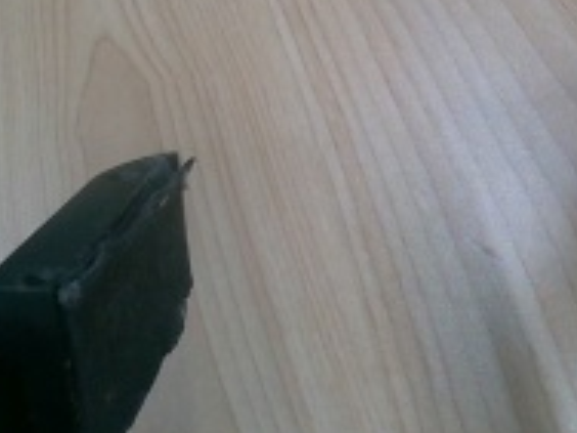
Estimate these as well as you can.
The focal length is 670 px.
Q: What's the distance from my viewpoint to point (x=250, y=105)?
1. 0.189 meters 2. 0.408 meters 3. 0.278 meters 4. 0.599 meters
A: 1.
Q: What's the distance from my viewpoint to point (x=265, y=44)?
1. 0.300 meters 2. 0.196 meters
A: 2.
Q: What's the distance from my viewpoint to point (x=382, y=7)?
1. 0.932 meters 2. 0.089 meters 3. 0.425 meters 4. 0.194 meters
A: 4.
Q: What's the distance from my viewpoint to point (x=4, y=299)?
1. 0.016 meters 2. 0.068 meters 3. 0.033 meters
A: 2.
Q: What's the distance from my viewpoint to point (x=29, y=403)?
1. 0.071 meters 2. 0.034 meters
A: 1.
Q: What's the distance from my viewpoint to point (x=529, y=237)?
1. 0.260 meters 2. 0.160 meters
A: 2.
